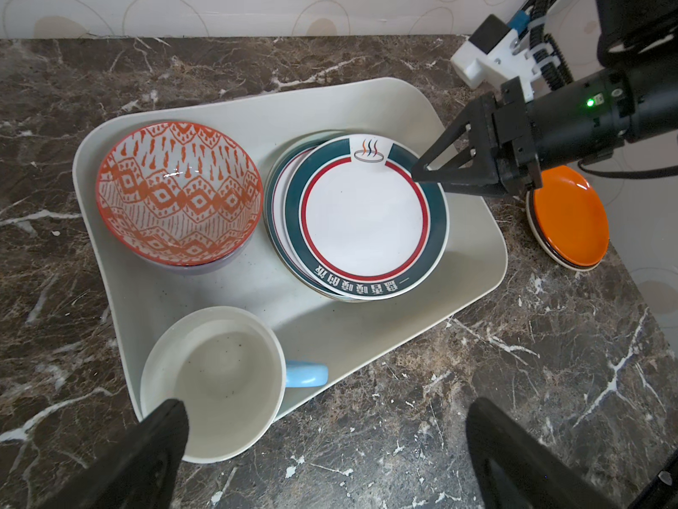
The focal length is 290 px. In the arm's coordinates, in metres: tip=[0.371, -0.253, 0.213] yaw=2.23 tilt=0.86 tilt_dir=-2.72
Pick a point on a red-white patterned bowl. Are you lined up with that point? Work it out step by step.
Red-white patterned bowl: pixel (180, 195)
Where the gripper would land if it went straight down: (281, 396)
Error right in the picture ≈ -0.094 m
Error up in the picture ≈ 0.156 m
Picture right, in the arm's axes = (cos(yaw), sin(yaw)) = (cos(2.23), sin(2.23)) = (-0.612, 0.790)
Picture up, in the arm's axes = (-sin(yaw), cos(yaw)) = (-0.790, -0.612)
Move = error right × picture right + error up × picture up = -0.094 × (-0.612, 0.790) + 0.156 × (-0.790, -0.612) = (-0.066, -0.170) m
Goal = tip + move = (0.371, -0.253) + (-0.066, -0.170) = (0.305, -0.423) m
Length of the move = √((-0.066)² + (-0.170)²) = 0.182 m
Lined up (within 0.02 m)? 0.182 ≥ 0.02, so no
